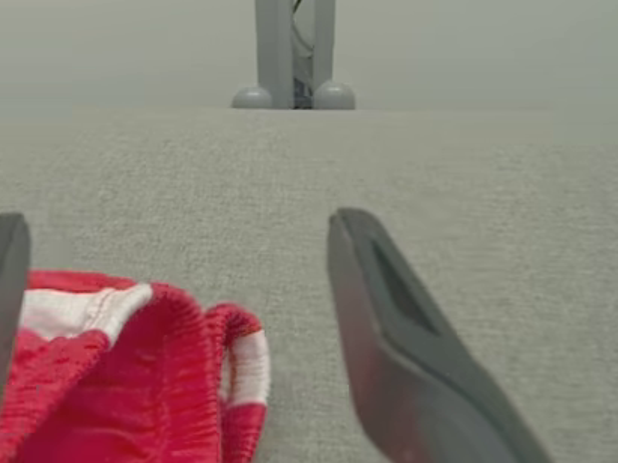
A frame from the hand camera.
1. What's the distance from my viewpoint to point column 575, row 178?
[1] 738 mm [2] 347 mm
2
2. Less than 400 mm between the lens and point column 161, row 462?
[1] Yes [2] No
1
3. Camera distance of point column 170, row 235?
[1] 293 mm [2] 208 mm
1
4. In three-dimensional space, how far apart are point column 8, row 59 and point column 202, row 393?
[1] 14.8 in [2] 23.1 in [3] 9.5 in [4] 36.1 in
2
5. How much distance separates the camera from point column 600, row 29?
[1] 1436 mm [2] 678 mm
2
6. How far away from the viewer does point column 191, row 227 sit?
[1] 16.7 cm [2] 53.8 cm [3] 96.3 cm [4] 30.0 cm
4
